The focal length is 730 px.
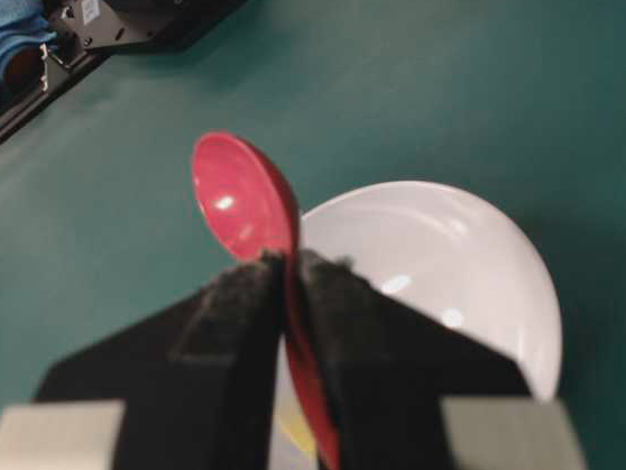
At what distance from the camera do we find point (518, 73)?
0.405 metres

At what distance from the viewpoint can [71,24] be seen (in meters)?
0.645

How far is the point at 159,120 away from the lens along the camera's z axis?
554 millimetres

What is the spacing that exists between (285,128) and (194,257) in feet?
0.338

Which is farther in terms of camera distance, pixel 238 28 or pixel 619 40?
pixel 238 28

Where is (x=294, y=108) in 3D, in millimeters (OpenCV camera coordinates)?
(-12, -84, 483)

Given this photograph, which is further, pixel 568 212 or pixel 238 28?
pixel 238 28

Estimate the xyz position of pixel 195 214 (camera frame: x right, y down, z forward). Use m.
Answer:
(-0.078, -0.013, 0.483)

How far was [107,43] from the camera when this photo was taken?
0.595 m

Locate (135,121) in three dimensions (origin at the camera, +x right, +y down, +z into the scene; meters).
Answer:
(-0.139, -0.089, 0.570)

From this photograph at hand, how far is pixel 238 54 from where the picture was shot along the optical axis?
0.543m

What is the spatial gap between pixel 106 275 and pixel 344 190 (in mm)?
185

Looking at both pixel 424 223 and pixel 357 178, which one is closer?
pixel 424 223

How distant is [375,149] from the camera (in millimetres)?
431

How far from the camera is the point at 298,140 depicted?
1.530 feet

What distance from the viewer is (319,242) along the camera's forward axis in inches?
14.10

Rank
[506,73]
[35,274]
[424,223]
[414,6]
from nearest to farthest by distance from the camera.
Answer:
[424,223], [506,73], [414,6], [35,274]

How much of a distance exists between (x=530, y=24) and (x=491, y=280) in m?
0.177

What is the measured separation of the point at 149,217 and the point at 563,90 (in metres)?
0.281

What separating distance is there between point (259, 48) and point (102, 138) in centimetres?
15.0

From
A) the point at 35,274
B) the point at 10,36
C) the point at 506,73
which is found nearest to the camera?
the point at 506,73

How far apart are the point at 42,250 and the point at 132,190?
9.0 cm

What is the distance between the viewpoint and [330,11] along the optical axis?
1.682 ft
